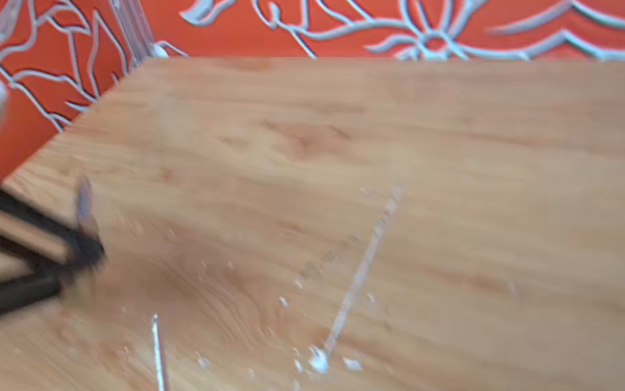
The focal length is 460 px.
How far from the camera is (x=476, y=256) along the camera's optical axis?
0.36 metres

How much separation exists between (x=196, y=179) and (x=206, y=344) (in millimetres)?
212

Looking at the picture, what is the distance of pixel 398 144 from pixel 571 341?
8.60 inches

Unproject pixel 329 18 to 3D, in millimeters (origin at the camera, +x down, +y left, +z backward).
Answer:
(-206, -11, -638)

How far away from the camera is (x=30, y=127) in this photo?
680 mm

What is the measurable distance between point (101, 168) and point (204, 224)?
0.22 metres

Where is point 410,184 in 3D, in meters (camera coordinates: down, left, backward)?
(-0.006, -0.075, -0.428)

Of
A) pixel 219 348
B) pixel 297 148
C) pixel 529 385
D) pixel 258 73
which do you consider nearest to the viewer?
pixel 529 385

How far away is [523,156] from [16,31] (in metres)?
0.68

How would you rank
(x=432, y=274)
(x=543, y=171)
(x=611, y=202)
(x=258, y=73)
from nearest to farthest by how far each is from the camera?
(x=432, y=274) < (x=611, y=202) < (x=543, y=171) < (x=258, y=73)

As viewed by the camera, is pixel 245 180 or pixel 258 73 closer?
pixel 245 180

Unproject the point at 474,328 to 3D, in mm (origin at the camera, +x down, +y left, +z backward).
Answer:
(79, -95, -319)

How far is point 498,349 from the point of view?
306 millimetres

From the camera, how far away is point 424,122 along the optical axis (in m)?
0.49

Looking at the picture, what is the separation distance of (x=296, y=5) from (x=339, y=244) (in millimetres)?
376

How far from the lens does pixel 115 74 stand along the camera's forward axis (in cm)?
80.7

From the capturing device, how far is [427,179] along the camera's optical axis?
42.9 cm

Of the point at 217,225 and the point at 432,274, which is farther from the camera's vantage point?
the point at 217,225

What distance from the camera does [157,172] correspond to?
1.732 ft

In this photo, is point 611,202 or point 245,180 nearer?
point 611,202

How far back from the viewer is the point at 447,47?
23.32 inches

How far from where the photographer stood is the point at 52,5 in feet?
2.26

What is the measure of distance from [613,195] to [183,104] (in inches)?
18.71
